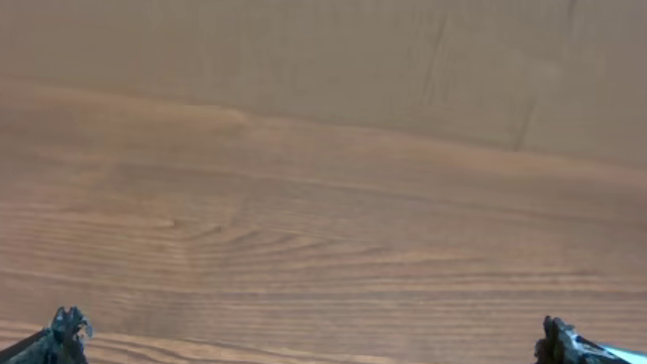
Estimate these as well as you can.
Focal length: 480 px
* **excess range of the point at x=565, y=94 relative to the brown wooden table at x=284, y=240:** 8.7 inches.
* **the plain tan board at x=284, y=19 depth estimate:** 22.2 inches.
* **camera-nearest of the point at x=634, y=117 and the point at x=552, y=281:** The point at x=552, y=281.
* **closer one (the point at x=573, y=348, the point at x=638, y=189):** The point at x=573, y=348.
* **the point at x=122, y=101 depth from viewpoint:** 22.8 inches.
* **the point at x=570, y=222 z distance from camera:** 19.5 inches.
